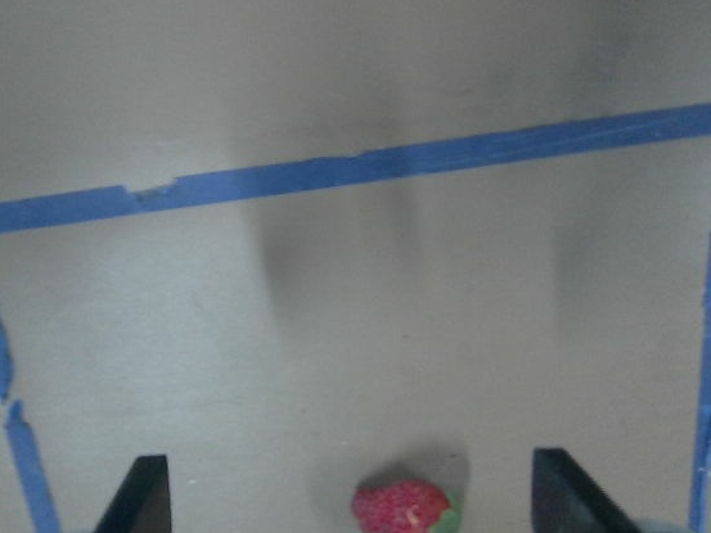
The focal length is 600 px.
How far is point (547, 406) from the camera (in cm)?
20.7
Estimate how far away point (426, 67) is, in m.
0.18
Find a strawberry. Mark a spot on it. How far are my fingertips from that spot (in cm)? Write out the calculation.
Where the fingertips would meet: pixel (347, 466), depth: about 16.0 cm
Strawberry: pixel (409, 519), depth: about 19.4 cm
Forward = object depth - fingertip depth = 19.4 - 16.0 = 3.4 cm
Right of the fingertips: about 2.3 cm
Down from the fingertips: about 2.9 cm
Straight-line distance = sqrt(forward^2 + right^2 + down^2) = sqrt(3.4^2 + 2.3^2 + 2.9^2) = 5.0 cm
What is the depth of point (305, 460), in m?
0.21
